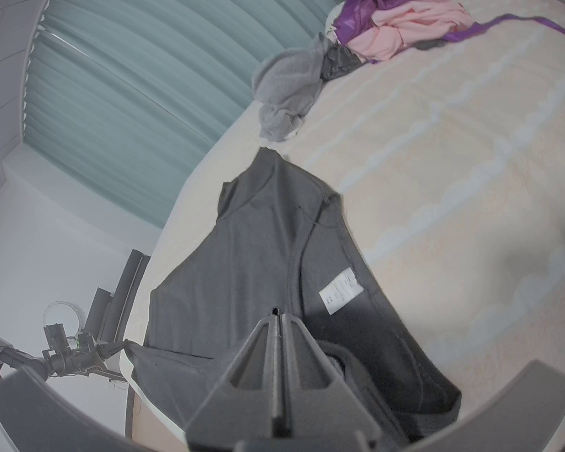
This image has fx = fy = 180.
Query: Depth of point (127,175) from the viewer? (in m)
Result: 1.64 m
Query: I want to know how far point (187,303) is from the camera. (in m)
Result: 0.29 m
Query: distance camera point (121,133)
(in m)
Result: 1.28 m
Query: When you look at this photo, can you tell me which of the two, point (121,312) or point (226,322), is positioned farther away from the camera that took it?
Result: point (121,312)
Query: In terms of distance to the camera, which is greater: point (133,263) or point (392,80)?
Result: point (133,263)
